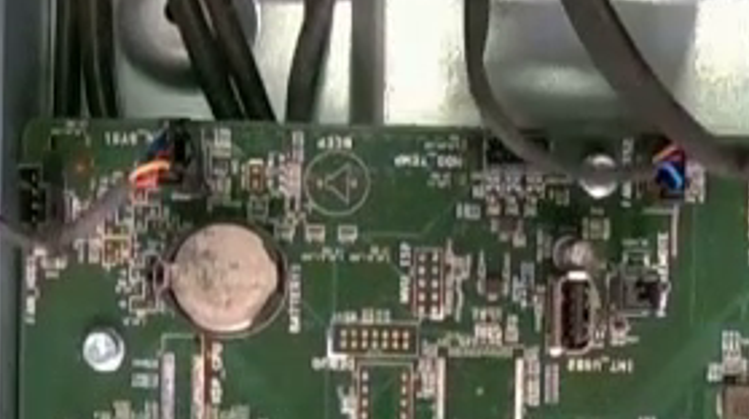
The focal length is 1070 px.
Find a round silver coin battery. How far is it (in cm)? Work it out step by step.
Location: (218, 275)
Edges: (183, 235), (269, 320)
Span in the image = √((269 − 183)² + (320 − 235)²) = 121 px
Actual span ≈ 2.3 cm
Depth = focal length × actual span ÷ span in the image = 1070 × 2.3 ÷ 121 = 20.3 cm
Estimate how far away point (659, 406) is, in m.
0.212
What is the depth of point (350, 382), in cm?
20.9
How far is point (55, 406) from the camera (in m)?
0.207
